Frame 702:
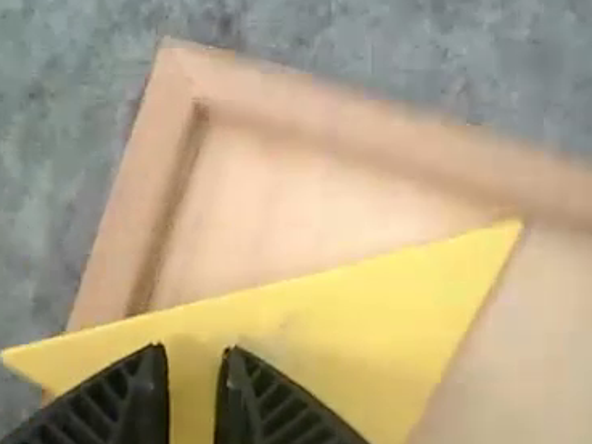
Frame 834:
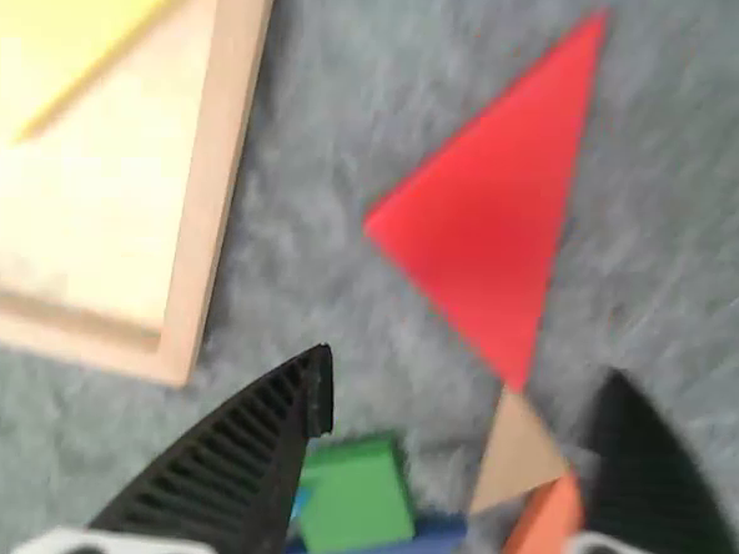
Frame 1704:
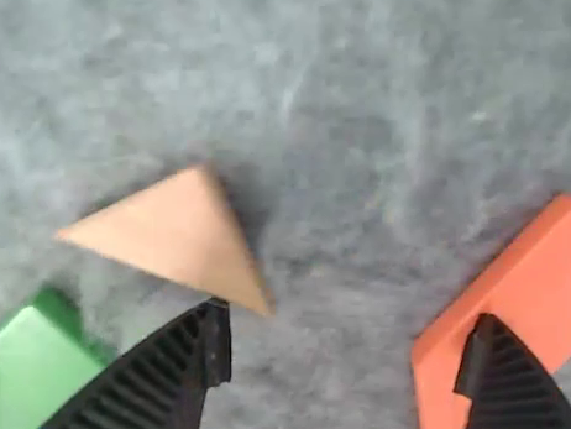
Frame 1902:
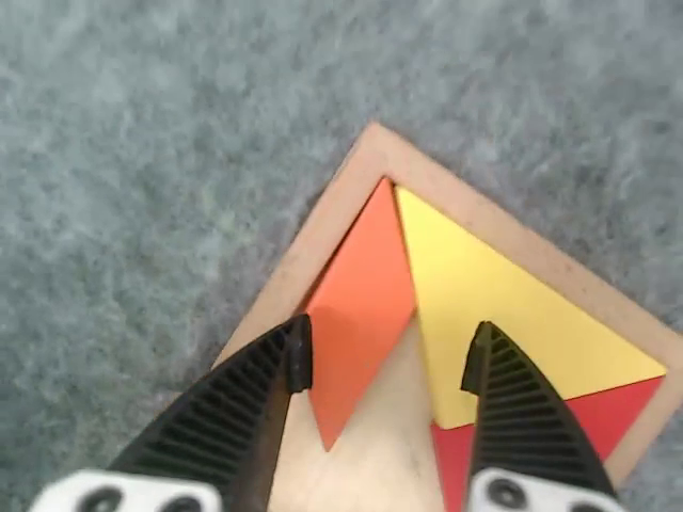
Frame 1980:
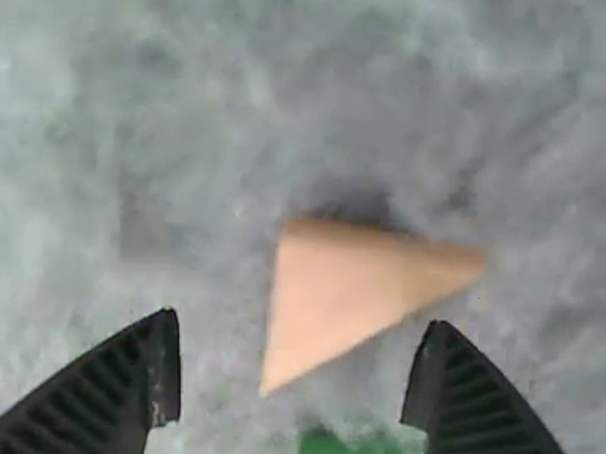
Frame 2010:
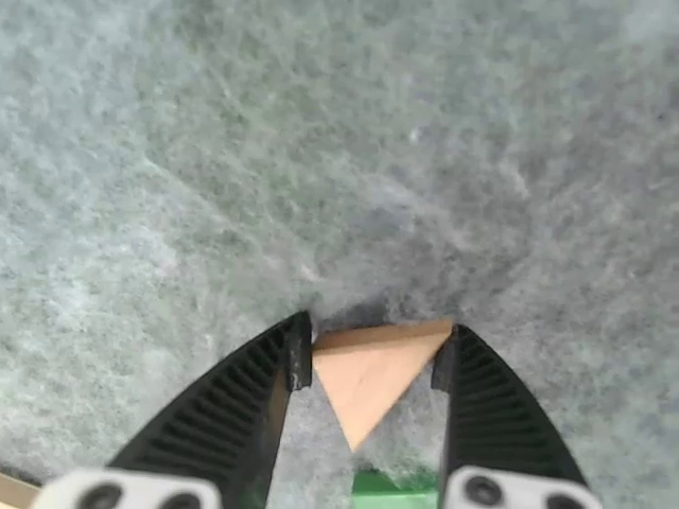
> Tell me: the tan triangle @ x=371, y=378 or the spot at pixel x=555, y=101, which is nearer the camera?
spot at pixel x=555, y=101
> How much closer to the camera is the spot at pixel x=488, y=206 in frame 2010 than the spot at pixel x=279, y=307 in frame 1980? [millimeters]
25
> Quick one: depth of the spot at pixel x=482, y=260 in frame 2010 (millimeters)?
112
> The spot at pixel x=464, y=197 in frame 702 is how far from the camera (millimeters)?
143
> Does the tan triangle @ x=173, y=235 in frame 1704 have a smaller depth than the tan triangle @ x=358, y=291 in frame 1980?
yes
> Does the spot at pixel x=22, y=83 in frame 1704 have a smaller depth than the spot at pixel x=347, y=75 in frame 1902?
yes
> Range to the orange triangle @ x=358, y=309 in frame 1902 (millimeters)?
132
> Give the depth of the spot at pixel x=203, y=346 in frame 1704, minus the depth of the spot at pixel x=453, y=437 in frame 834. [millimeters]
-74
